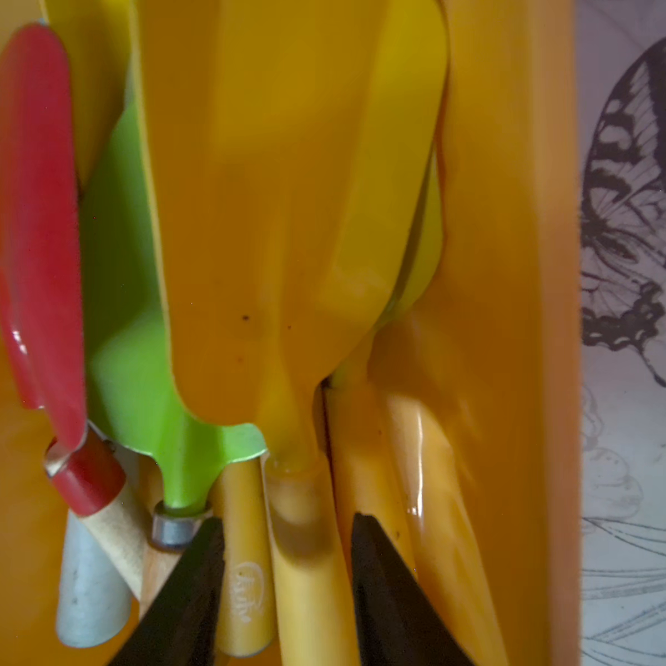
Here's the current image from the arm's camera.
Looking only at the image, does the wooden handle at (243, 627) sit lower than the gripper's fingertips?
yes
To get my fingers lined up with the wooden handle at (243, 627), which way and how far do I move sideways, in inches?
left 0.6 inches
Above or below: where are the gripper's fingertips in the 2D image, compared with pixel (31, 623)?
above
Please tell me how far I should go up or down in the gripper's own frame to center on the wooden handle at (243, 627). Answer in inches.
down 2.2 inches
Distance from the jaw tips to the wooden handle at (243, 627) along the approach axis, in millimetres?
9 millimetres
